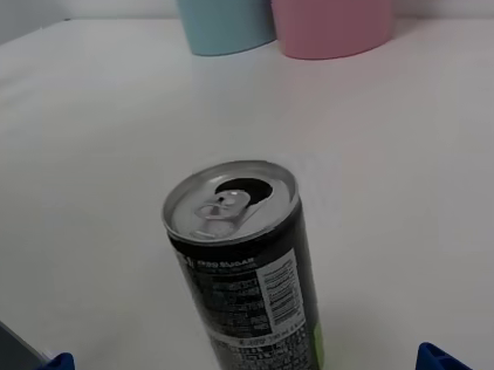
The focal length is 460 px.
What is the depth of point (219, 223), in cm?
16.3
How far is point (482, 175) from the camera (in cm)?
31.8
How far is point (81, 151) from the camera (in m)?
0.483
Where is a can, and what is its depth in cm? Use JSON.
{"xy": [252, 287], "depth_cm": 16.6}
